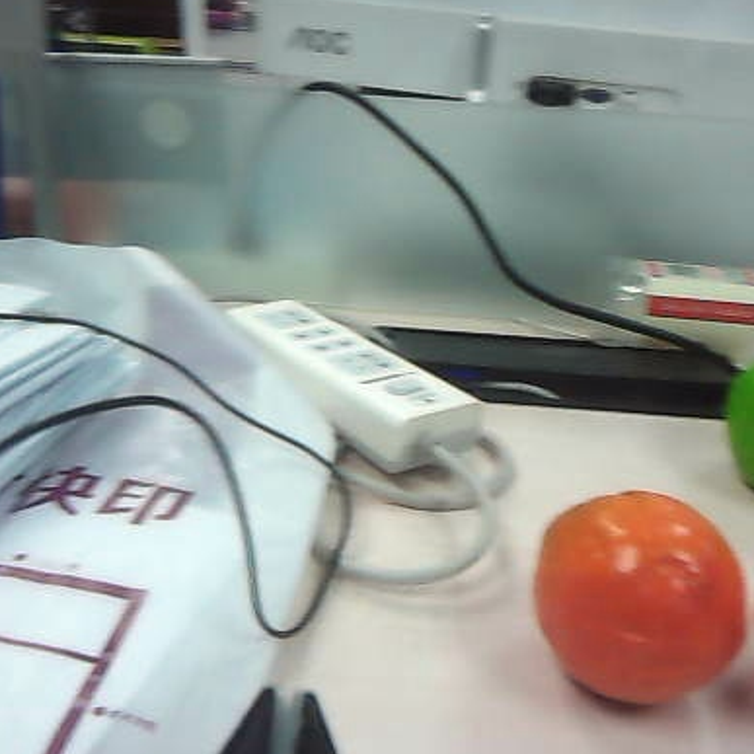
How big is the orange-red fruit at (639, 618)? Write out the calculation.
Physical span ≈ 7.4 cm
Edge pixels: (639, 491), (639, 702)
Span in the image = 702 − 491 = 211 px
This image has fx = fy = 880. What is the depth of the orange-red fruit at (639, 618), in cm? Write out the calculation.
Distance from the camera = focal length × physical span / span in the image = 880 × 7.4 / 211 = 30.9 cm
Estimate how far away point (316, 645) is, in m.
0.355
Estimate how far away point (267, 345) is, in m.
0.539
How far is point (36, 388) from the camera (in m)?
0.385
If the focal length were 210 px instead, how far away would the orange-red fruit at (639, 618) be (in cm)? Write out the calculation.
Distance from the camera = focal length × physical span / span in the image = 210 × 7.4 / 211 = 7.4 cm
